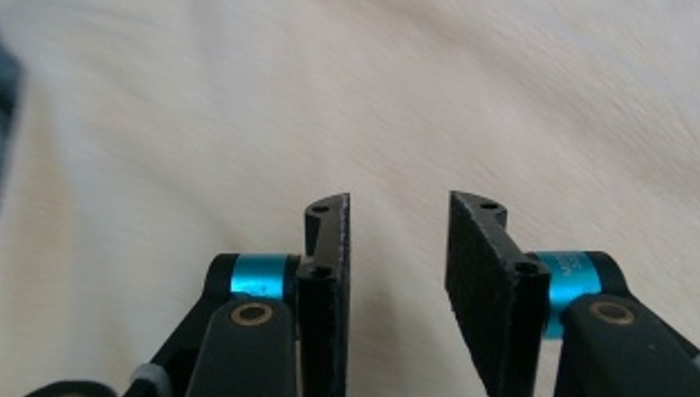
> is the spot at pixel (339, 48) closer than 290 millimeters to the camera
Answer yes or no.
yes
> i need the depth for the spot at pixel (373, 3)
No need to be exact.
roughly 216 millimeters
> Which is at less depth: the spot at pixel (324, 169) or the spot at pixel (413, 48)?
the spot at pixel (324, 169)
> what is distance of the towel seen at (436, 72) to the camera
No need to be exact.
roughly 195 millimeters
